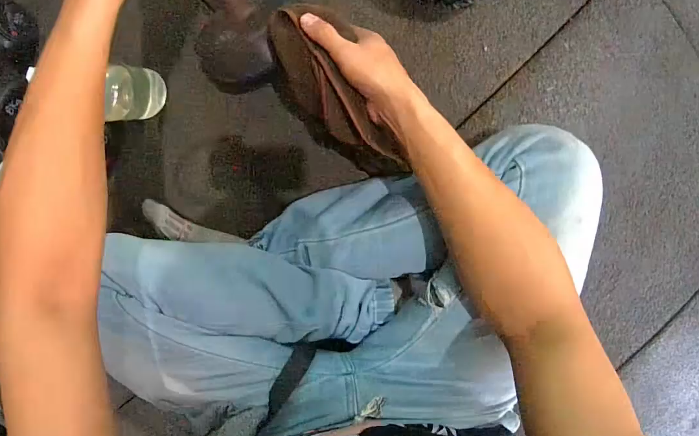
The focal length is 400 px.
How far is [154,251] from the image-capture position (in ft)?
1.352

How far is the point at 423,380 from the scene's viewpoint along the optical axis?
0.407m

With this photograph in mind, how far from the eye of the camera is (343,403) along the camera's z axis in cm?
41.4

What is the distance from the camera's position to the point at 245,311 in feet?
1.408

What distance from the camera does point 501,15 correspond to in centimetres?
42.4

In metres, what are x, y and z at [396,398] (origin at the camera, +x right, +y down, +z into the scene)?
(0.052, 0.199, 0.404)

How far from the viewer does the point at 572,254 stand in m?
0.356

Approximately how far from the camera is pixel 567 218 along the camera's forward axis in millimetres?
342

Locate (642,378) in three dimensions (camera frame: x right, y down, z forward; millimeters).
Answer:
(534, 314, 543)

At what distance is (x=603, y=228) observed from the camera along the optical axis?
1.584ft

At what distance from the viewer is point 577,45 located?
420 mm

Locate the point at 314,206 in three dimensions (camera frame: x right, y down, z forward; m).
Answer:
(-0.043, -0.014, 0.488)

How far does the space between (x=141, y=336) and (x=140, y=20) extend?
0.428 m

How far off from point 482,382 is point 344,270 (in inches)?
8.21

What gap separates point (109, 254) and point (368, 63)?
1.089 feet
